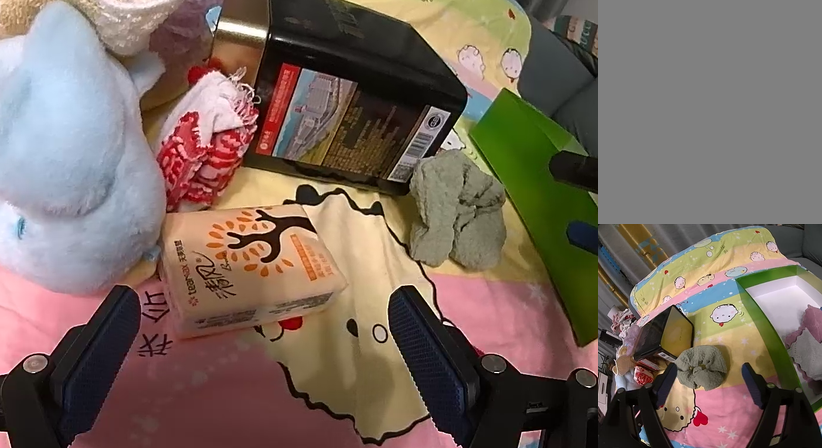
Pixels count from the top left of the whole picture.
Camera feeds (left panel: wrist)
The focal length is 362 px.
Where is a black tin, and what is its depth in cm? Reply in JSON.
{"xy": [346, 89], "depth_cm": 17.7}
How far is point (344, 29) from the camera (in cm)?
18.4
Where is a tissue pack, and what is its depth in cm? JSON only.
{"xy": [252, 270], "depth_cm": 13.8}
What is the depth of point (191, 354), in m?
0.127
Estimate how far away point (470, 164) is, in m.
0.215
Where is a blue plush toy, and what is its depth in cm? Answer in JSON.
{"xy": [58, 154], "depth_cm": 8.9}
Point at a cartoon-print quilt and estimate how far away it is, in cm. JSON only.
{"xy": [246, 412], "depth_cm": 11.7}
